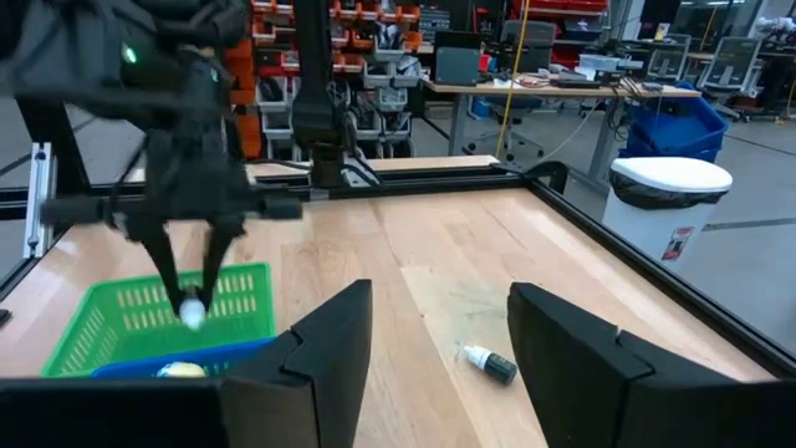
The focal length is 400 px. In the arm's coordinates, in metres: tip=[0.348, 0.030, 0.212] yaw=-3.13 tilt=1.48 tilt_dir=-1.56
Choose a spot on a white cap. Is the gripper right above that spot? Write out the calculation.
White cap: at (192, 309)
Spot straight below the gripper: below the image
Offset right in the image ≈ -0.174 m
Offset up in the image ≈ 0.166 m
Image right, in the arm's axes = (cos(yaw), sin(yaw)) = (cos(-3.13), sin(-3.13)) = (-1.000, -0.012)
Image up, in the arm's axes = (-sin(yaw), cos(yaw)) = (0.012, -1.000)
Move = offset right · image right + offset up · image up = -0.174 · (-1.000, -0.012) + 0.166 · (0.012, -1.000) = (0.176, -0.164) m
New position = tip + move = (0.348, 0.030) + (0.176, -0.164) = (0.524, -0.134) m
Length of the move = √(0.176² + (-0.164)²) = 0.241 m
Lined up (within 0.02 m)? 0.241 ≥ 0.02, so no
